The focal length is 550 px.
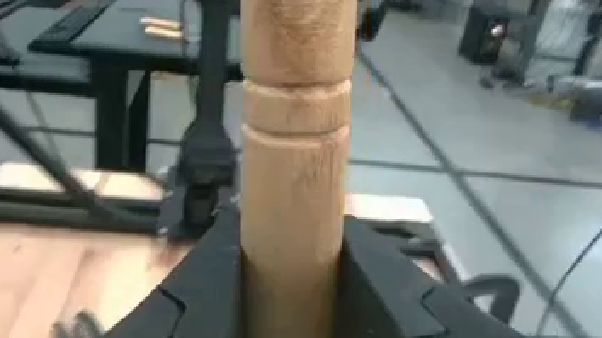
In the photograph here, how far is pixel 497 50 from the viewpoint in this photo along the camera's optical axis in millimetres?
5365

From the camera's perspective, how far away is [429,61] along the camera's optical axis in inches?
210.03

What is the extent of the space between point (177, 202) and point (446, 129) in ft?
10.59

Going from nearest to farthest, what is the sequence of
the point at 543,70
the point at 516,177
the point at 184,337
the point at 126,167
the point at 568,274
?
the point at 184,337 → the point at 126,167 → the point at 568,274 → the point at 516,177 → the point at 543,70

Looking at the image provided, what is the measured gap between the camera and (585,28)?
4856 millimetres

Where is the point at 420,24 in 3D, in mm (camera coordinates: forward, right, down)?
(6678, 1388, -1710)

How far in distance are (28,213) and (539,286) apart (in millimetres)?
2180

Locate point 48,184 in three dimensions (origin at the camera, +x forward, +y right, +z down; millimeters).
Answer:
(855, -414, 26)

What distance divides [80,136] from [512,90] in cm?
362.8

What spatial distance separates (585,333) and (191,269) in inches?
96.53

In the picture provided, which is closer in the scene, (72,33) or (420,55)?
(72,33)

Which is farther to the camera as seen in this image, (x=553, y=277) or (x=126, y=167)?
(x=553, y=277)

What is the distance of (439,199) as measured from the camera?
295.3 centimetres

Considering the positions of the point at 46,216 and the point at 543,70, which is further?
the point at 543,70

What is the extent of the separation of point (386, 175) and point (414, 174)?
0.576 feet

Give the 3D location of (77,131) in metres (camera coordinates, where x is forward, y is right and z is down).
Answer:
(2.828, -1.205, -0.199)

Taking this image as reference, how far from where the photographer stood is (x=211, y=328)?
2.48 inches

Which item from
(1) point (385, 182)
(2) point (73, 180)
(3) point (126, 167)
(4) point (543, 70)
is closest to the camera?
(2) point (73, 180)

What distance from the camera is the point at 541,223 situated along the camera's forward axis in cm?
291.5

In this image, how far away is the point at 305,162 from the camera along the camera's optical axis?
0.08m

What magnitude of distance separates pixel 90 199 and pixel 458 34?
20.476ft

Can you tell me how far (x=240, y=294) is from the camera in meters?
0.08

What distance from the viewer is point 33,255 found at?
0.72 meters
